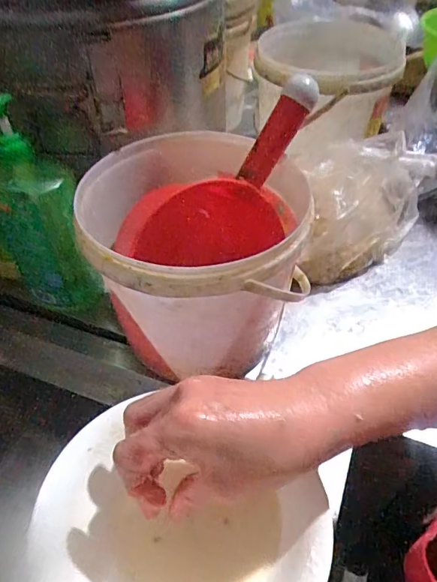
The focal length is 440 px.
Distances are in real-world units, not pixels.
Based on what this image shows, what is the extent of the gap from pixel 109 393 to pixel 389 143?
46.7 centimetres

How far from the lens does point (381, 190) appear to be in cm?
57.7

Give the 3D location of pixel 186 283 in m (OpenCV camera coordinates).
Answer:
(-0.026, -0.006, 0.352)

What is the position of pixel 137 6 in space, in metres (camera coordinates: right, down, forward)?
(-0.079, -0.277, 0.426)

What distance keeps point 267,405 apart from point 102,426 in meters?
0.123

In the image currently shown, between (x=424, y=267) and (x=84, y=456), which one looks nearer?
(x=84, y=456)

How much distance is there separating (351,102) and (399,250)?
0.757 feet

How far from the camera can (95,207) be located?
1.526 feet

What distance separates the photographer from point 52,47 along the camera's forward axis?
1.329 feet

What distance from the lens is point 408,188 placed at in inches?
23.65

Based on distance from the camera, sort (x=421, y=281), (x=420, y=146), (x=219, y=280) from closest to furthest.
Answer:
(x=219, y=280), (x=421, y=281), (x=420, y=146)

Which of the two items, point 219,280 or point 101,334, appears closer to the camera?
point 219,280

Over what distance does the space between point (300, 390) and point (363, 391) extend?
1.41 inches

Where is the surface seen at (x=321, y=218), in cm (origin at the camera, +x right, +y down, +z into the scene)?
(13.4, -9.4, 57.1)

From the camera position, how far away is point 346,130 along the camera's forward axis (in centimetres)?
72.0

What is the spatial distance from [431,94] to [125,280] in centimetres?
64.7

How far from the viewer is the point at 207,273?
1.149 feet

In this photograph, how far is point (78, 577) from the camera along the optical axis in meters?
0.246

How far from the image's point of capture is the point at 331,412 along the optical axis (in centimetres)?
24.2

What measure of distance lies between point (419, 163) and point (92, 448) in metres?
0.513

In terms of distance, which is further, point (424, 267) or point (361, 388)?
point (424, 267)

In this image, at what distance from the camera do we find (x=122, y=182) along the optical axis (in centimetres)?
49.1

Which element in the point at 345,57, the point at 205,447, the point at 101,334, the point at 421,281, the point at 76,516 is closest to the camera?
the point at 205,447
